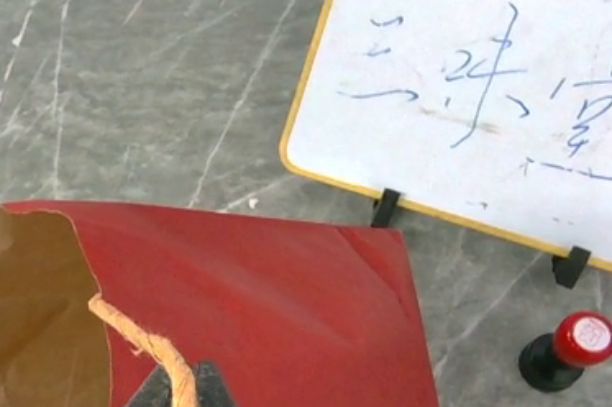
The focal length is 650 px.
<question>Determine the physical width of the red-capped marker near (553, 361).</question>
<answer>33 mm</answer>
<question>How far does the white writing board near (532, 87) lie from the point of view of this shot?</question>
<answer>481 mm</answer>
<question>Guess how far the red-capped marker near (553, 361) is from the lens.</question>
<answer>453 mm</answer>
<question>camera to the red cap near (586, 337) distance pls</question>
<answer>414 mm</answer>
